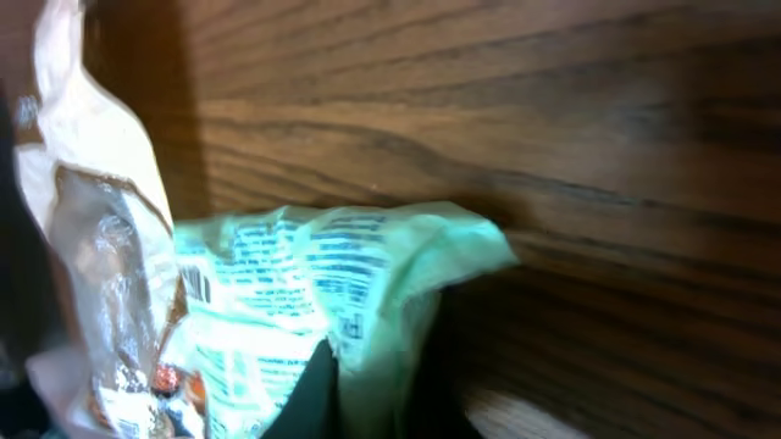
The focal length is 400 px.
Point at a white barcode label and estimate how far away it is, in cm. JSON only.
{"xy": [197, 281], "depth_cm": 12.2}
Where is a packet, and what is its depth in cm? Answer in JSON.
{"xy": [90, 183], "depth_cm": 15.4}
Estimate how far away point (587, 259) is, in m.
0.074
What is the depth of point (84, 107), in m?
0.138
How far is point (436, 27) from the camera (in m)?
0.081
